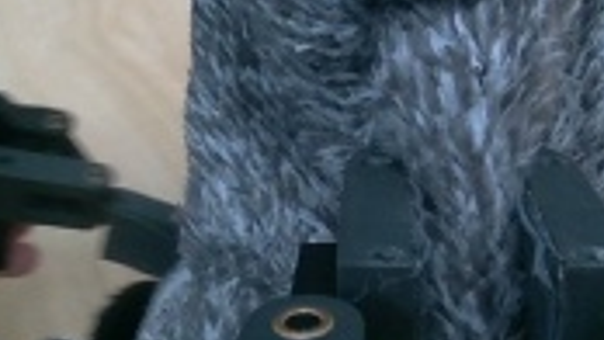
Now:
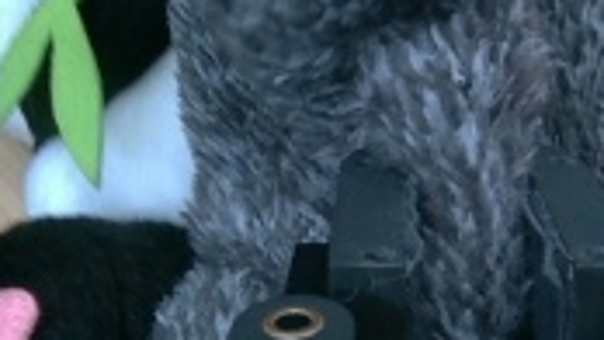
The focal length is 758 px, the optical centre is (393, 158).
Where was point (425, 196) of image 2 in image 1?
moved
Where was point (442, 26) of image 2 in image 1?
moved
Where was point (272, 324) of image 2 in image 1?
on the gripper
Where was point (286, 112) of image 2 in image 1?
moved
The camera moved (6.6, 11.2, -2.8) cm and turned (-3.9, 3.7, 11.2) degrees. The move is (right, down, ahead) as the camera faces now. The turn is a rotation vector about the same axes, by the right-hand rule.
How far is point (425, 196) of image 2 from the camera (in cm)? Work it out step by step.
Same point in image 1: it moved, so can't triangulate
Depth: about 9.0 cm
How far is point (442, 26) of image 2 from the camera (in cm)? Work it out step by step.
Same point in image 1: it moved, so can't triangulate
Depth: about 9.0 cm
